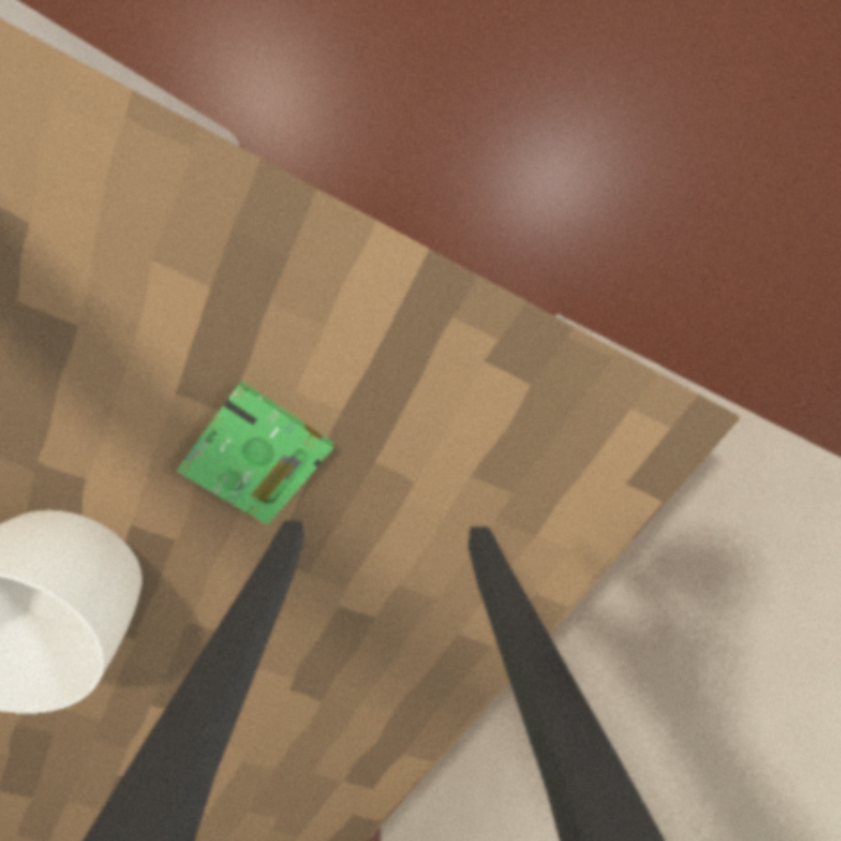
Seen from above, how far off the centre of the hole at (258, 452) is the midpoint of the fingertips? 4.0 in
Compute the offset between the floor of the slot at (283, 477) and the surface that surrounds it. 0.2 in
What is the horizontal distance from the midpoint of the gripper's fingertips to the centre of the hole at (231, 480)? 5.2 in
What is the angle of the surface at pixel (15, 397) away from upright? 90°
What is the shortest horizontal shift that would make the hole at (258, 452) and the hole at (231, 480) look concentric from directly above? 1.2 in
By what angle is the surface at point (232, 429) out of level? 0°
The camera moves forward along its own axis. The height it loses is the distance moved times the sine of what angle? 63°
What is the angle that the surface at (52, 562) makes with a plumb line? 2°
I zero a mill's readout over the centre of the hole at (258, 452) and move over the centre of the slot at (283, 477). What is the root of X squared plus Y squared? 1.0 in
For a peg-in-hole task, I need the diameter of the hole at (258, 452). 0.9 in
